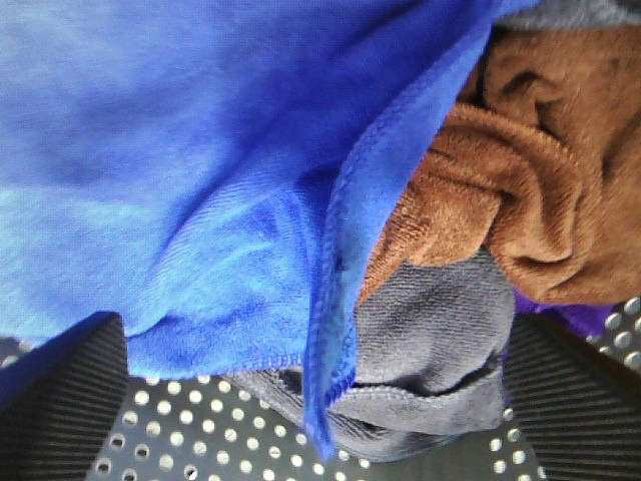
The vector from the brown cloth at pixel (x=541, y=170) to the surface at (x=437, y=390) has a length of 9.1 cm.
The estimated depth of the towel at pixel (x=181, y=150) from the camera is 15.8 cm.
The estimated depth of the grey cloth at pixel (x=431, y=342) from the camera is 19.0 cm.
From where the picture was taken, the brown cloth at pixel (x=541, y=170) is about 17.3 cm away.
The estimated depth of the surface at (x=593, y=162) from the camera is 17.1 cm.
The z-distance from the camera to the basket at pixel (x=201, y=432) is 21.5 cm.
